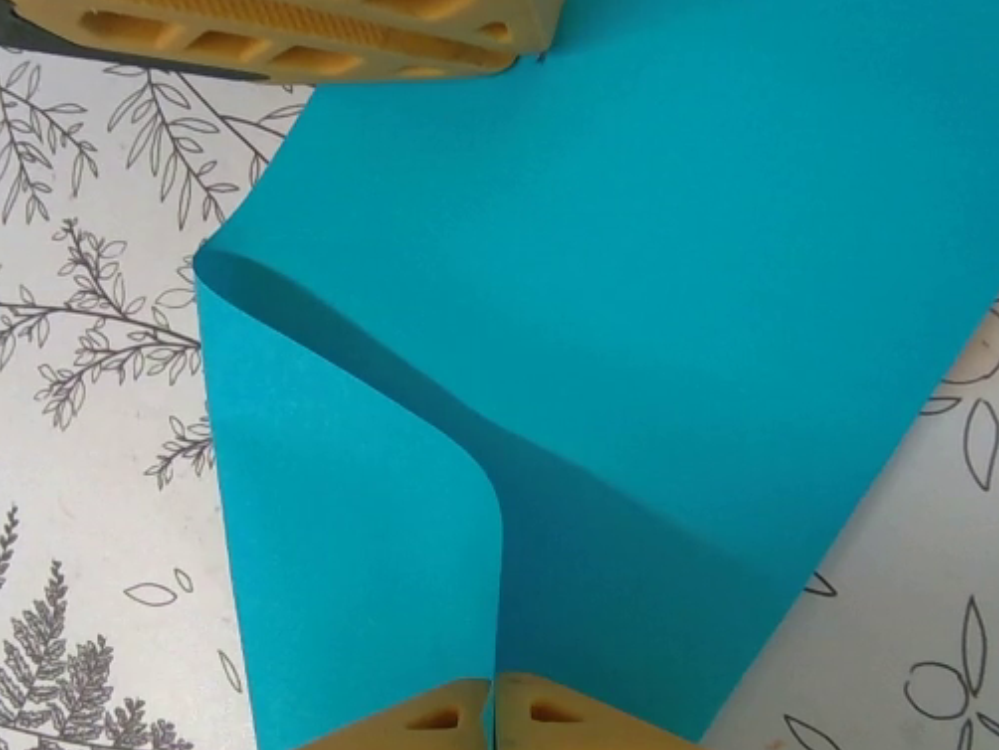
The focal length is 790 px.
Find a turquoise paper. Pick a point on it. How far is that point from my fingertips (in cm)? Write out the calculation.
Where the fingertips would meet: pixel (494, 718), depth ≈ 9.4 cm
Turquoise paper: pixel (667, 273), depth ≈ 10.1 cm
Ahead = object depth − fingertip depth = 10.1 − 9.4 = 0.7 cm
Right of the fingertips ≈ 2.2 cm
Down from the fingertips ≈ -5.5 cm
Straight-line distance = √(ahead² + right² + down²) = √(0.7² + 2.2² + (-5.5)²) = 6.0 cm
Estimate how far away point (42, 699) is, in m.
0.124
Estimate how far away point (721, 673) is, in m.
0.096
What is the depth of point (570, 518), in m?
0.102
